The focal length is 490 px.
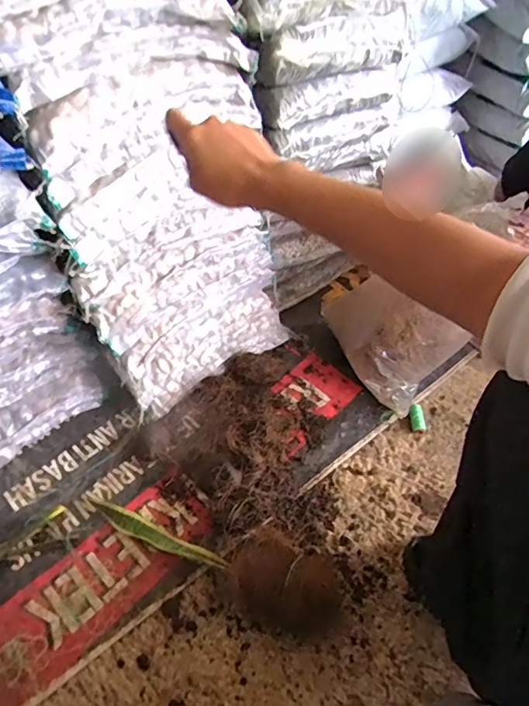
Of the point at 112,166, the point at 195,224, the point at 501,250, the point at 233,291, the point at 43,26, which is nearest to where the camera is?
the point at 501,250

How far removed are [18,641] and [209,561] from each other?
26.6 centimetres

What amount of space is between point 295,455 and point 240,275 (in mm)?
328

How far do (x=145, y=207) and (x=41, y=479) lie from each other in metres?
0.483

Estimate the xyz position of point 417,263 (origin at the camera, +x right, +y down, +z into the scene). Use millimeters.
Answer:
(111, -65, 356)

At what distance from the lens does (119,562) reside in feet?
2.418

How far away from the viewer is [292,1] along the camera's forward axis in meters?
0.695

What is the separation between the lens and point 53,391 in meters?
0.852

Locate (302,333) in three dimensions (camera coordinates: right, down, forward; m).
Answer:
(0.079, -0.040, 1.028)

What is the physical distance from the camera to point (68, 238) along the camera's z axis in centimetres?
63.2

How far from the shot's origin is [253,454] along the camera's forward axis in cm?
79.6

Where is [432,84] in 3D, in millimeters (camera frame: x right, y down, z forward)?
(377, -604, 1104)

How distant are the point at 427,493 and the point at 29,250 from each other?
70.6 centimetres

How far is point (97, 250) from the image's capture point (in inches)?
26.58

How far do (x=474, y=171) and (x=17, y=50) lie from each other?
0.987 m

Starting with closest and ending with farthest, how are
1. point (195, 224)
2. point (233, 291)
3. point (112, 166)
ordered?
point (112, 166) < point (195, 224) < point (233, 291)

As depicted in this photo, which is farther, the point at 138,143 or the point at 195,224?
the point at 195,224

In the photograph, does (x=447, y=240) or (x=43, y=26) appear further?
(x=43, y=26)

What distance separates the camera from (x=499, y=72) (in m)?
1.178

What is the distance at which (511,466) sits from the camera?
1.613ft

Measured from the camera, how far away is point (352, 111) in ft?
2.839

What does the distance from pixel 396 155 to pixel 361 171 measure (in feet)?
0.403

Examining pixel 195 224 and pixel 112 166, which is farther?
pixel 195 224
